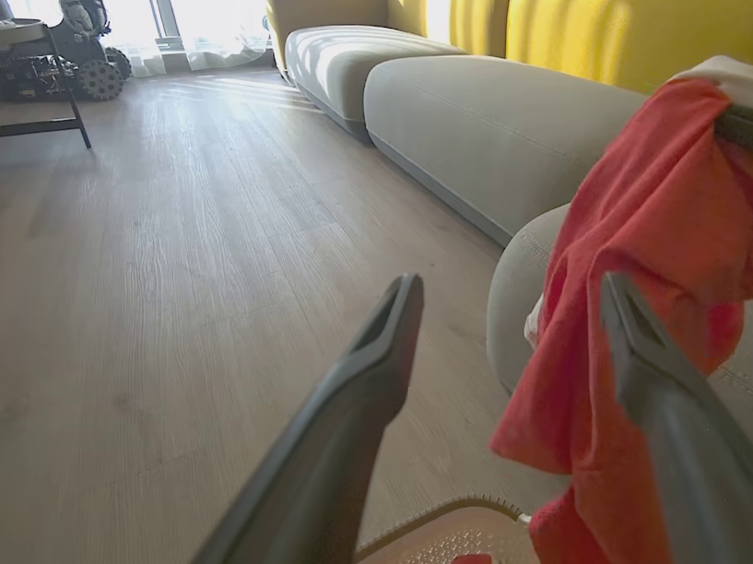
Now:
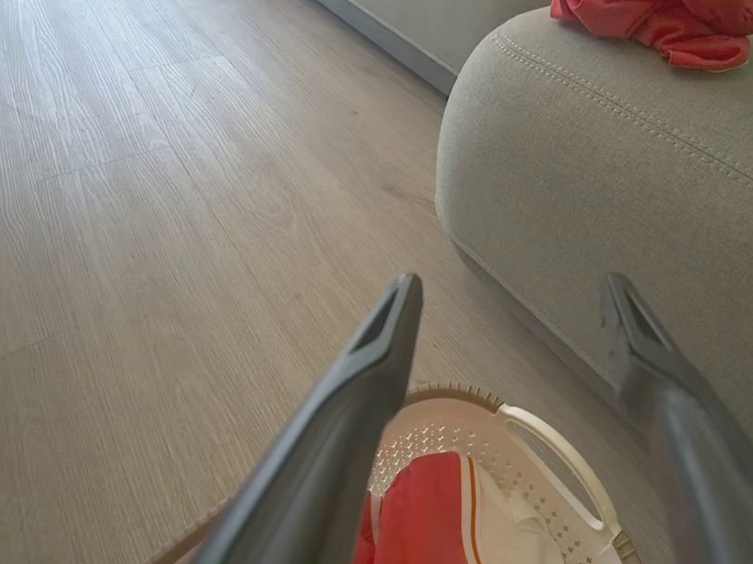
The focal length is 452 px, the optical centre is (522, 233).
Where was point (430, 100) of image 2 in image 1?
[491, 251]
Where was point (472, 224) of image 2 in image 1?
[510, 366]
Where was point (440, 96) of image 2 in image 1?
[498, 251]
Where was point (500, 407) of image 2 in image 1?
[520, 516]
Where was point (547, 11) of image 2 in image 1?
[559, 214]
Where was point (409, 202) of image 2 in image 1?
[470, 341]
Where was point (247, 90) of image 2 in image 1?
[352, 250]
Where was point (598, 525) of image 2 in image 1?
out of view
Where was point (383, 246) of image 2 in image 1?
[447, 380]
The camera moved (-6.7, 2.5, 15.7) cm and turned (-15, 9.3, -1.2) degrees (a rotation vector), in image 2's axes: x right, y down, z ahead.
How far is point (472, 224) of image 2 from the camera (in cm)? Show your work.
Same point in image 1: (510, 366)
Lens distortion: small
Without the rotation = (510, 366) rotated by (15, -9.3, 1.2) degrees = (436, 244)
Shift in x = 436 - 472 = -36 px
Pixels from centre = 436 - 522 = -86 px
Depth = (focal length × move right - pixels from centre × move ahead) / shift = (452 × (-6.7) - (-86) × 15.7) / (-36) = (-3028.4 - (-1350.2)) / (-36) = -1678.2 / (-36) = 46.6 cm
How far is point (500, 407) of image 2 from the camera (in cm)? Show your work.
Same point in image 1: (520, 516)
Lens distortion: small
Without the rotation = (520, 516) rotated by (15, -9.3, 1.2) degrees = (446, 373)
Shift in x = 446 - 500 = -54 px
Pixels from centre = 446 - 522 = -76 px
Depth = (focal length × move right - pixels from centre × move ahead) / shift = (452 × (-6.7) - (-76) × 15.7) / (-54) = (-3028.4 - (-1193.2)) / (-54) = -1835.2 / (-54) = 34.0 cm
